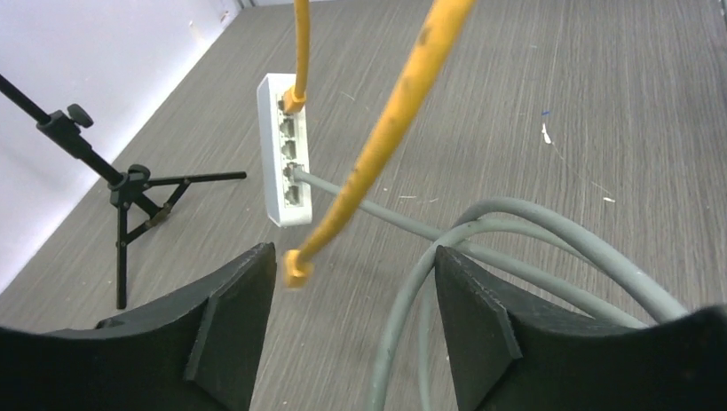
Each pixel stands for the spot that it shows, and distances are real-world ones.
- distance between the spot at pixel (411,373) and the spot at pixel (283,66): 0.466 m
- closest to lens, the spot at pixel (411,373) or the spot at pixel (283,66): the spot at pixel (411,373)
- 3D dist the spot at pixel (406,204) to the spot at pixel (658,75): 0.283 m
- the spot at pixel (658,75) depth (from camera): 0.380 m
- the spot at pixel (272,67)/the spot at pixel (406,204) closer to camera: the spot at pixel (406,204)
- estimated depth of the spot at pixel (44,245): 0.472 m
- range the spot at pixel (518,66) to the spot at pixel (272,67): 0.344 m
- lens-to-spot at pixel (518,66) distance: 0.439 m
